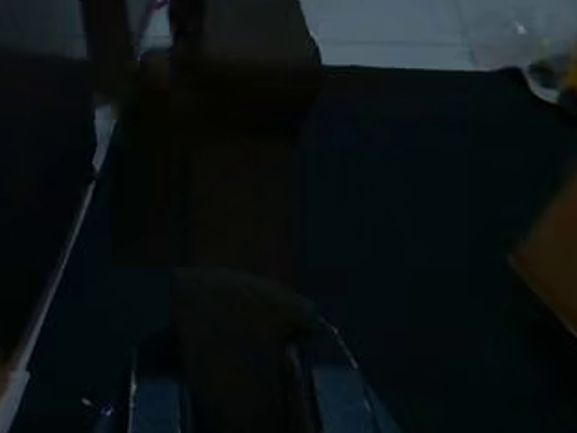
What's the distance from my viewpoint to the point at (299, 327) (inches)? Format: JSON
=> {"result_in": 3.6}
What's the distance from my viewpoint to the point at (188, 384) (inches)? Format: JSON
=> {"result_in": 3.4}
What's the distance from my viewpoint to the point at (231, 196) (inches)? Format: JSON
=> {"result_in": 4.2}
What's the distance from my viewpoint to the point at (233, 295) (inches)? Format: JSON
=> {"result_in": 3.7}
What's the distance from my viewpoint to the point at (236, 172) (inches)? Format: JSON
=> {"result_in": 4.3}
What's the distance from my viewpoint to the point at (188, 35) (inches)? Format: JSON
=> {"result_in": 4.4}
